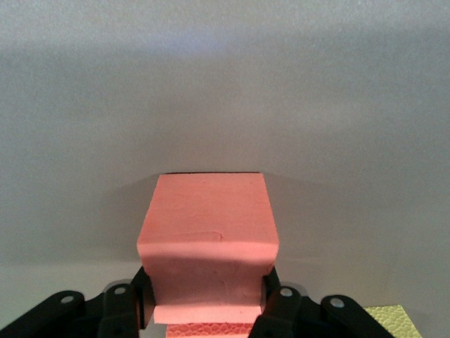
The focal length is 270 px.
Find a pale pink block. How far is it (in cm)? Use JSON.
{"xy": [208, 239], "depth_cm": 12.2}
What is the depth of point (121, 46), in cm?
13.4
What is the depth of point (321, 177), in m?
0.170
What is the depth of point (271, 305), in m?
0.105
